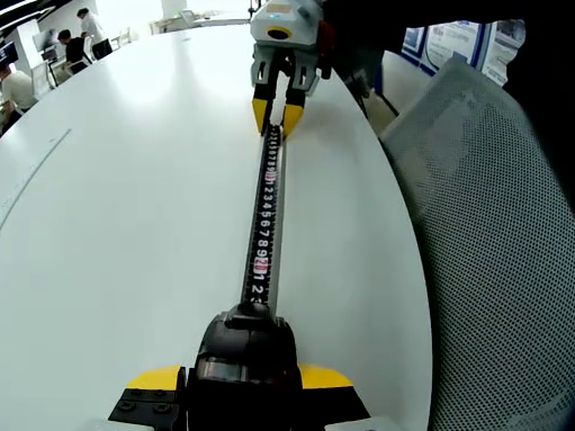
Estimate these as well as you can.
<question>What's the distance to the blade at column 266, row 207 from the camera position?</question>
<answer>211 mm</answer>
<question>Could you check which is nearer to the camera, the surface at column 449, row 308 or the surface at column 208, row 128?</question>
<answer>the surface at column 449, row 308</answer>
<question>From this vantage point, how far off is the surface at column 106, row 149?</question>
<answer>277 mm</answer>
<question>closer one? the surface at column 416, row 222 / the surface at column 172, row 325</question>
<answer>the surface at column 172, row 325</answer>
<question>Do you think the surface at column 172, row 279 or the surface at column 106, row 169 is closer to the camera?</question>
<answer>the surface at column 172, row 279</answer>
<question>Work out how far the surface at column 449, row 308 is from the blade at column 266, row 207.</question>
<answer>198 mm</answer>
